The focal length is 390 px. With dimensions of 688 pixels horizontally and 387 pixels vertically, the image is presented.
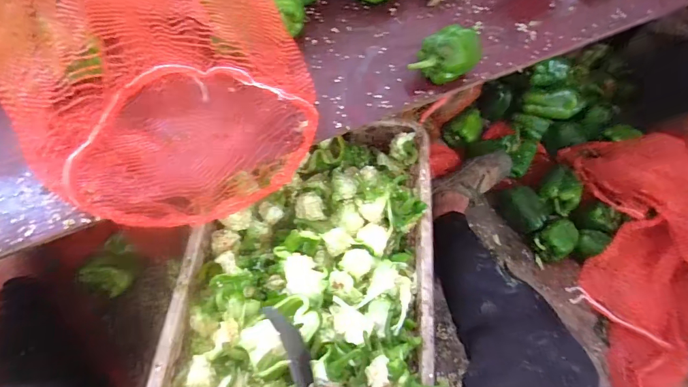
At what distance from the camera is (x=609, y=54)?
1075 millimetres

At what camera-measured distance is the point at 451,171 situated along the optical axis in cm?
88.5

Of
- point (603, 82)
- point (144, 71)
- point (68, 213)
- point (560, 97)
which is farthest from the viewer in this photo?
point (603, 82)

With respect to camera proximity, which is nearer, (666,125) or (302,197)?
(302,197)

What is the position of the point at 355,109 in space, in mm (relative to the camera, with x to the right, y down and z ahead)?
(19, -132, 613)

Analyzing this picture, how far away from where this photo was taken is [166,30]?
587mm

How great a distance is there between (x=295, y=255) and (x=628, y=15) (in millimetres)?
771

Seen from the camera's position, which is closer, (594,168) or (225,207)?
(225,207)

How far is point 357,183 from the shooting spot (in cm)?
63.6

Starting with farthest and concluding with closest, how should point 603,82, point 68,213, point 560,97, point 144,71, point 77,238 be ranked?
point 603,82 > point 560,97 > point 77,238 > point 144,71 > point 68,213

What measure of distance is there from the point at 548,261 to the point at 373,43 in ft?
2.003

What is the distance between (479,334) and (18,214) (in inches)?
25.14

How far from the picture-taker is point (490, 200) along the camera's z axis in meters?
0.970

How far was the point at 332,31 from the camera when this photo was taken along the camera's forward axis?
69.0 cm

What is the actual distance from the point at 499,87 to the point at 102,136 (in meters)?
0.889

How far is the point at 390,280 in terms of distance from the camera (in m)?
0.561

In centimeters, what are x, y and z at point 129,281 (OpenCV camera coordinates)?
(-44.8, 18.3, 82.0)

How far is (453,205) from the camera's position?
871 mm

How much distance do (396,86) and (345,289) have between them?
0.334 m

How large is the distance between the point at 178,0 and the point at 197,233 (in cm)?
35.1

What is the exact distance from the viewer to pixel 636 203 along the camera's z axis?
889 mm

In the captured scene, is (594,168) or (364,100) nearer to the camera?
(364,100)

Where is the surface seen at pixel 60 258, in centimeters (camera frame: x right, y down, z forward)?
(-55.2, 12.7, 76.4)
